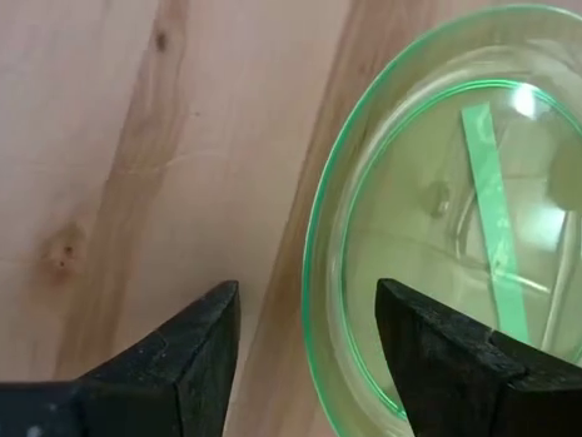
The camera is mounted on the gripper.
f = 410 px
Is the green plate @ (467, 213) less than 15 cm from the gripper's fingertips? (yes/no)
Yes
